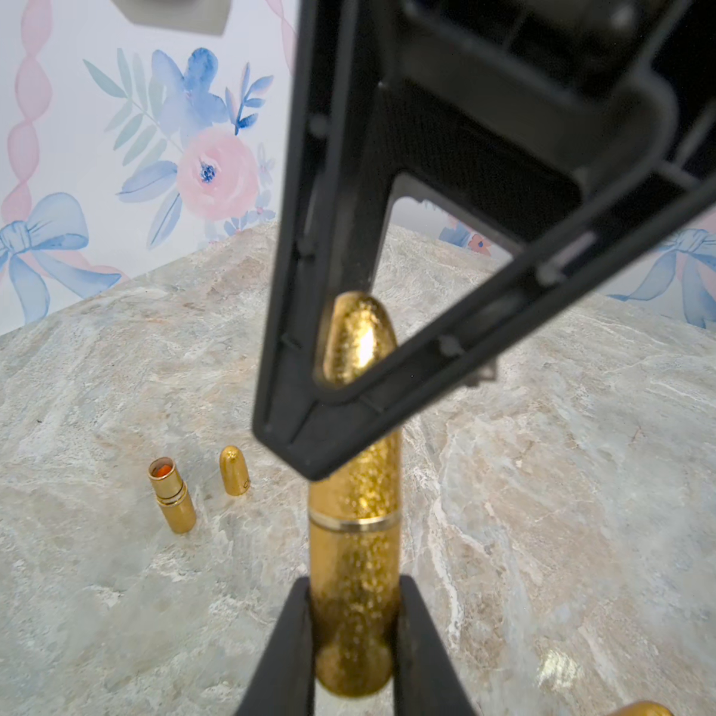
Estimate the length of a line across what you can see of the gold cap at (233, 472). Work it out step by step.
Physical size ≈ 3.9 cm
Endpoints: (227, 446), (240, 495)
Size in the image = √((240 − 227)² + (495 − 446)²) = 51 px
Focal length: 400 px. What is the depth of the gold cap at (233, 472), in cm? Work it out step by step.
Distance from the camera = focal length × physical size ÷ size in the image = 400 × 3.9 ÷ 51 = 30.6 cm
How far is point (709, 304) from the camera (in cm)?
52.2
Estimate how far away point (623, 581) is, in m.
0.273
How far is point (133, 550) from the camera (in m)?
0.275
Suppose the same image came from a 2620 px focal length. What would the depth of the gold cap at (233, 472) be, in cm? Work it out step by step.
Distance from the camera = focal length × physical size ÷ size in the image = 2620 × 3.9 ÷ 51 = 200.4 cm
